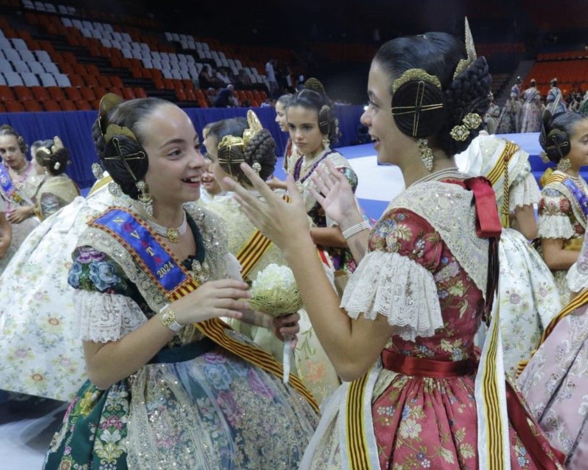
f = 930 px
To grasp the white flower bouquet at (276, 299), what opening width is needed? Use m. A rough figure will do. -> Just about 0.1 m.
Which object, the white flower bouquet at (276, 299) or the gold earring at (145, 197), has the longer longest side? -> The white flower bouquet is bigger.
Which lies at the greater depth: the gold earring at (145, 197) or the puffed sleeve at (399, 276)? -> The gold earring.
